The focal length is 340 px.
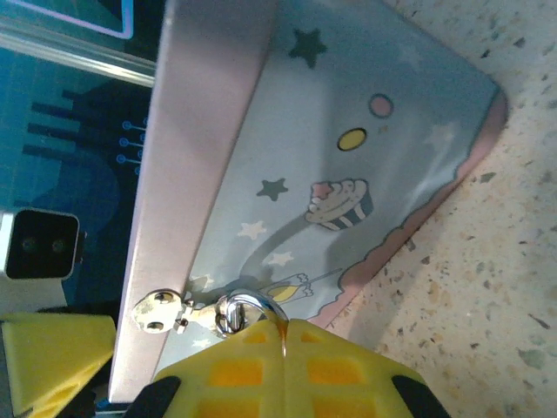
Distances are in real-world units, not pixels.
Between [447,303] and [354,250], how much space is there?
0.028 m

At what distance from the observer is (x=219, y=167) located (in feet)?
0.226

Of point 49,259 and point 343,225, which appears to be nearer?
point 343,225

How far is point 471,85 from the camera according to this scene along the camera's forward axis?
72 mm

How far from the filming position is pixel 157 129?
6.1cm

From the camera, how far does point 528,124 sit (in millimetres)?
73

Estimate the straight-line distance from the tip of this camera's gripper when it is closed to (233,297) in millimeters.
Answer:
18

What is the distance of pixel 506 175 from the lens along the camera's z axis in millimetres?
76

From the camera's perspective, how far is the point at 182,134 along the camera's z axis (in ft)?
0.204

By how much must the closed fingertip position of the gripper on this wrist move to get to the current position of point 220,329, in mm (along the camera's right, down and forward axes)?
(-19, 1, 11)

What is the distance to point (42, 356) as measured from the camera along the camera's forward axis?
0.430ft

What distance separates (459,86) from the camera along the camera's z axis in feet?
0.233

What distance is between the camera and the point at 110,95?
715 millimetres

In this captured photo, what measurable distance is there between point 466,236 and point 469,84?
0.035m

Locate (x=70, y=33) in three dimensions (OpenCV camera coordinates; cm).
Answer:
(-40.5, -34.7, 65.3)

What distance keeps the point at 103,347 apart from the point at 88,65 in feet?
2.370

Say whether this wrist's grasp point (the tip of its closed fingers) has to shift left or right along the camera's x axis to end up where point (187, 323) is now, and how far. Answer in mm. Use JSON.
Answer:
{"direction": "left", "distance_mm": 30}

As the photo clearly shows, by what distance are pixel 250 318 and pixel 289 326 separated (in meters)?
0.018

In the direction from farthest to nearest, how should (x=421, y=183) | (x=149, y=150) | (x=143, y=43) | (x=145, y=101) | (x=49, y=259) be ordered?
(x=145, y=101) → (x=143, y=43) → (x=49, y=259) → (x=421, y=183) → (x=149, y=150)

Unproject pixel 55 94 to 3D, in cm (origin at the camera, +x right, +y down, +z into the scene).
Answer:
(-44.8, -23.6, 67.3)

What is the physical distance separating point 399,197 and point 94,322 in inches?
5.20

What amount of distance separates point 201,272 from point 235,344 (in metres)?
0.022

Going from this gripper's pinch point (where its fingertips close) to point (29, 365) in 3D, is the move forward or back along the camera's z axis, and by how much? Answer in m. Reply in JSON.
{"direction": "forward", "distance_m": 0.036}

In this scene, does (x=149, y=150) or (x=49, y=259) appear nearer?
(x=149, y=150)

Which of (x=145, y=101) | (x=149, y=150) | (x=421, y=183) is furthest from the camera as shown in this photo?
(x=145, y=101)

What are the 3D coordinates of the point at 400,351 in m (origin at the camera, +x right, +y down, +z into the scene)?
(0.034, 0.039, 0.096)
